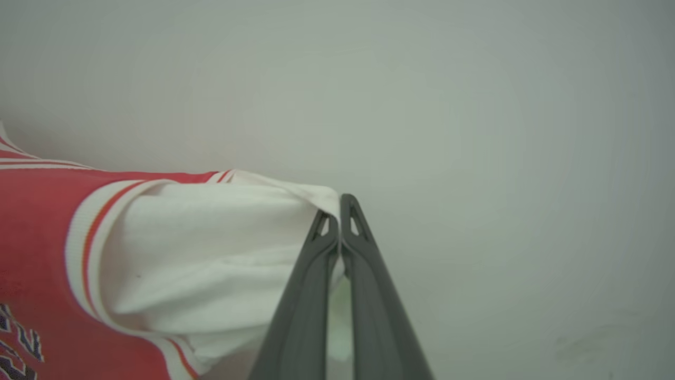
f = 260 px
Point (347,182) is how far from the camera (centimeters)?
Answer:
23.2
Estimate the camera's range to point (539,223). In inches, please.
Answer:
9.8
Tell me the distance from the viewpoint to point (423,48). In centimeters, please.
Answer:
19.5
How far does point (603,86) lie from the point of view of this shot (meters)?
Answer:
0.210
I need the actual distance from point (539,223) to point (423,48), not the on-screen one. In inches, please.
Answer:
8.0
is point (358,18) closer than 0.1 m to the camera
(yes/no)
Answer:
No.
